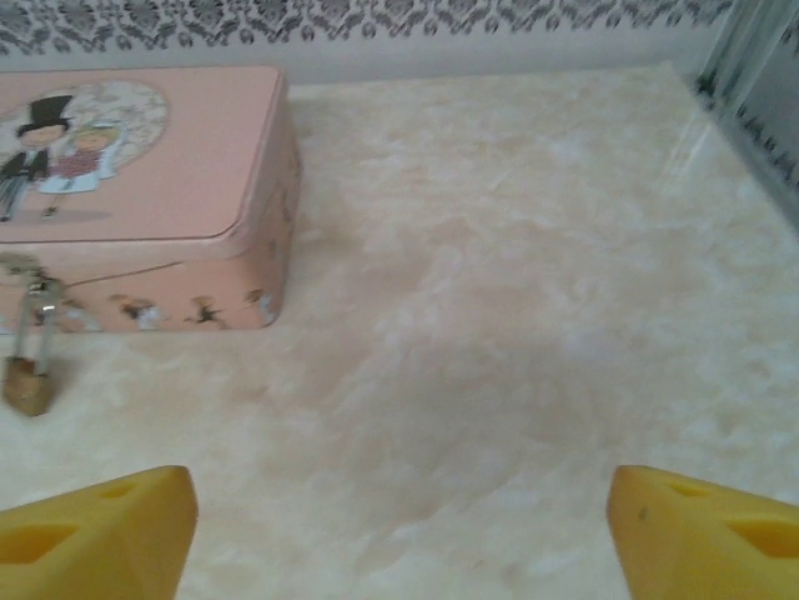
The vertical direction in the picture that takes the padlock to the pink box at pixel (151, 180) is up.
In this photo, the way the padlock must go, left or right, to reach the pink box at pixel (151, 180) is right.
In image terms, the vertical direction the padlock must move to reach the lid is up.
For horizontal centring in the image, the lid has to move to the right.
